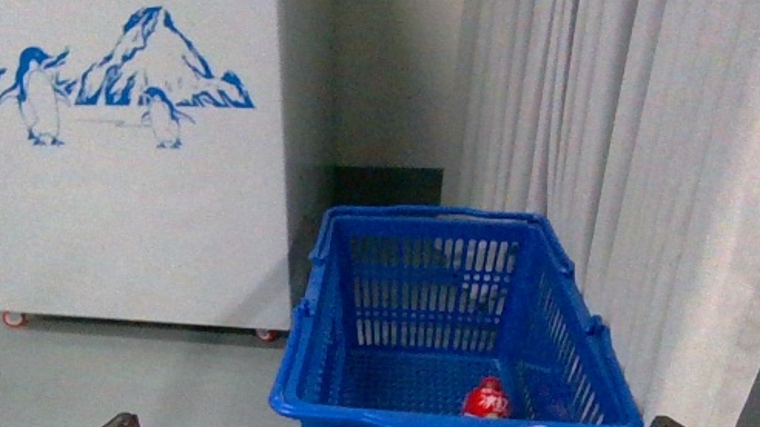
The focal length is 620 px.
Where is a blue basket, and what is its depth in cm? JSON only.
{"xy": [426, 301], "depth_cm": 88.1}
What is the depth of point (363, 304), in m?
0.884
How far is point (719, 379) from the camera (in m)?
0.471
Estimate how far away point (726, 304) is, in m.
0.446
